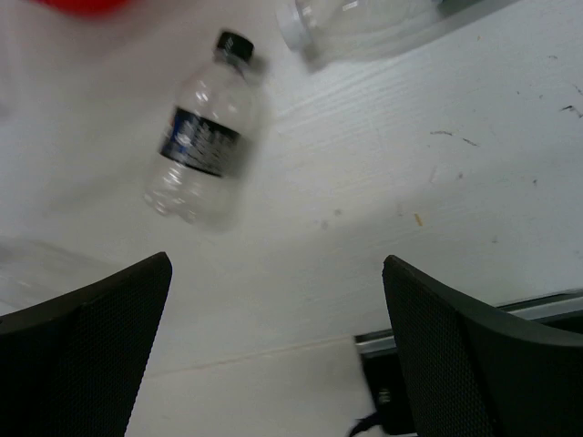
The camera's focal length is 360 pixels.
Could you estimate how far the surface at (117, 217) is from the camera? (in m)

0.369 m

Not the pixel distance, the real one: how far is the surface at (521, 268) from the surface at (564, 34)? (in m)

0.168 m

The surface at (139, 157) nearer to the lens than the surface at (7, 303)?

Yep

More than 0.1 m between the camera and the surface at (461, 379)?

Nope

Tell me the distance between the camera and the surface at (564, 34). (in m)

0.246 m

